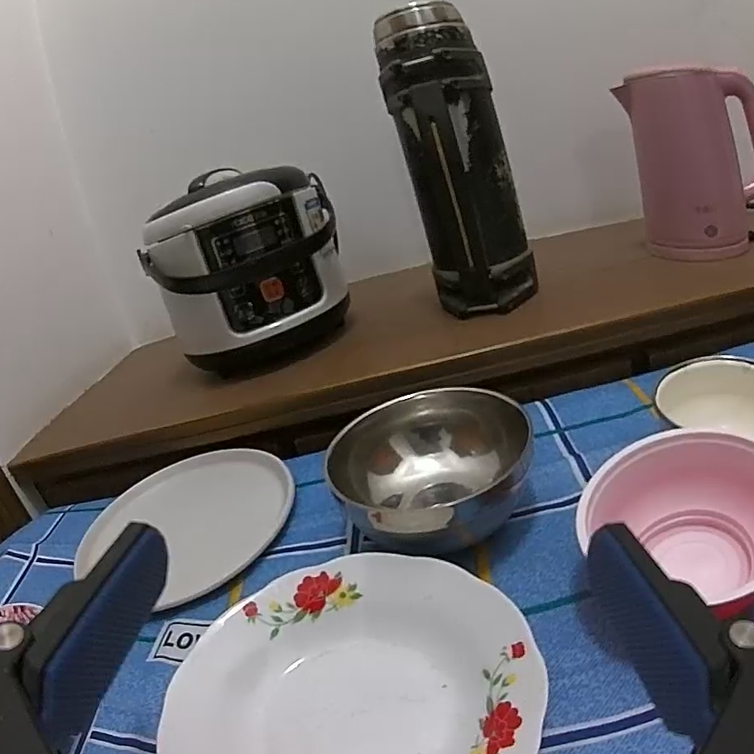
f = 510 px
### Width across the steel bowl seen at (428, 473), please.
11.8 centimeters

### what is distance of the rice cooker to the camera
47.7 centimeters

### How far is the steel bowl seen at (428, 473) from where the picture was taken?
33.2 centimeters

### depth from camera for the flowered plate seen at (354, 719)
19.9 centimeters

